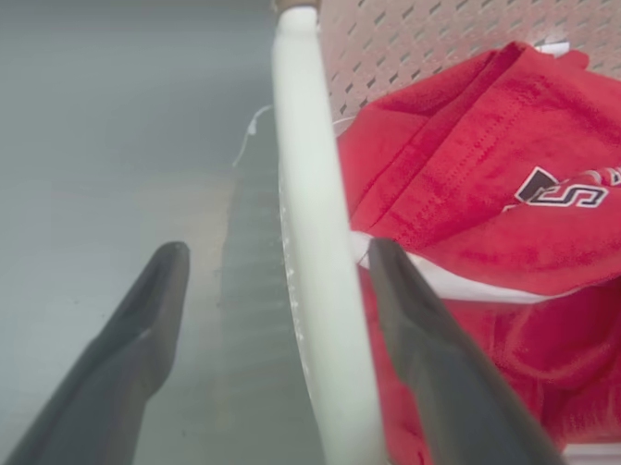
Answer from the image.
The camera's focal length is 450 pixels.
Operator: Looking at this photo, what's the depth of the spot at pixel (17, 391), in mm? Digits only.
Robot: 220
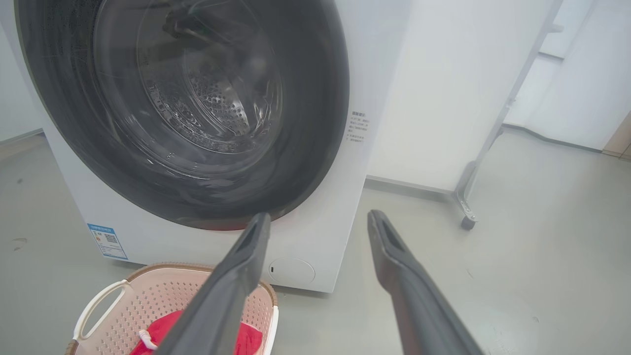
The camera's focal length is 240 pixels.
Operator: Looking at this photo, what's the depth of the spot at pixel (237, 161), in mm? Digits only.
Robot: 442
